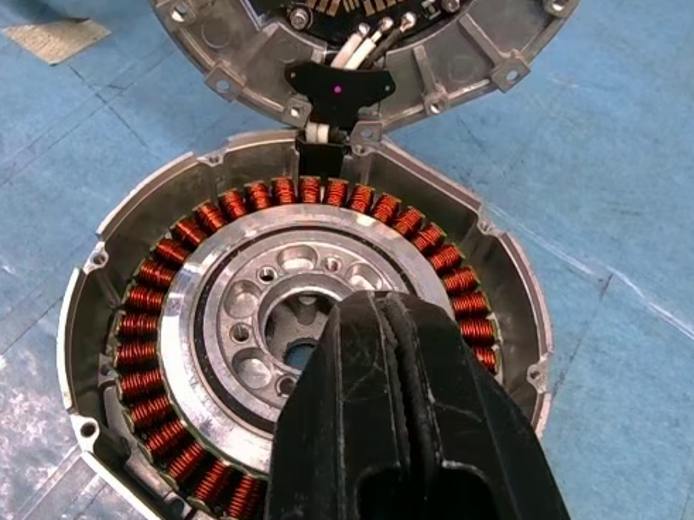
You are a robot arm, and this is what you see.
Is the distance from the camera to the point at (614, 255) smaller than the distance from the camera to the point at (683, 420)? Return a boolean. False
Ranking the point at (458, 442) and the point at (491, 344) by distance from the camera, which comes out farther? The point at (491, 344)
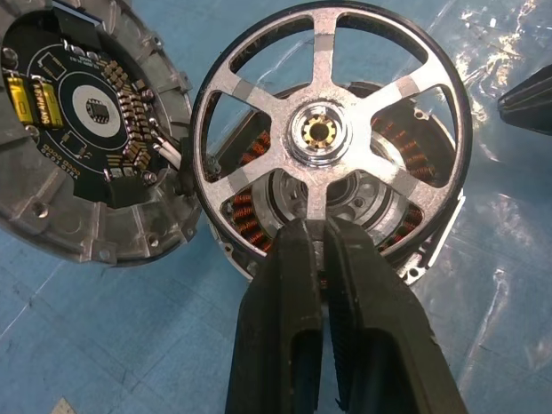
Is the distance from the camera to the point at (156, 55) smaller than the distance from the camera to the point at (305, 141)? Return a boolean. False
Ranking the point at (427, 42) and the point at (504, 103) by distance from the camera, which comes out farther? The point at (504, 103)
